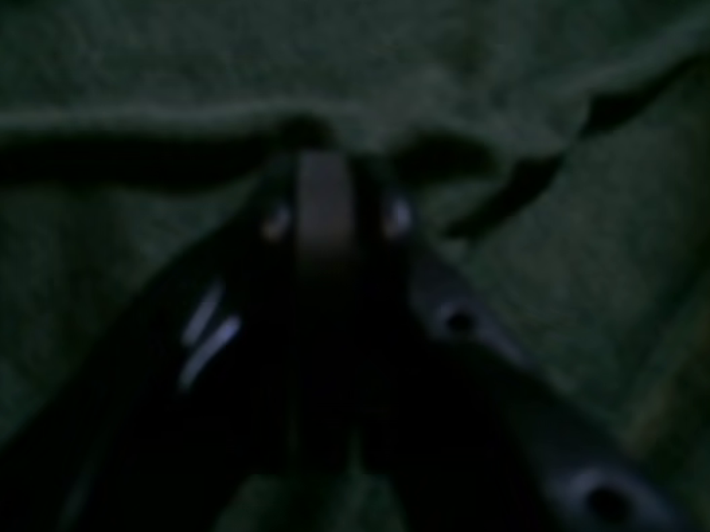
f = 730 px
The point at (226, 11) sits 17 cm from the camera.
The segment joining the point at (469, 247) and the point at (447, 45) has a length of 5 cm.
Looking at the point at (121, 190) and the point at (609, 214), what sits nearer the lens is the point at (121, 190).
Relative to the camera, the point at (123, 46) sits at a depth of 16 cm.
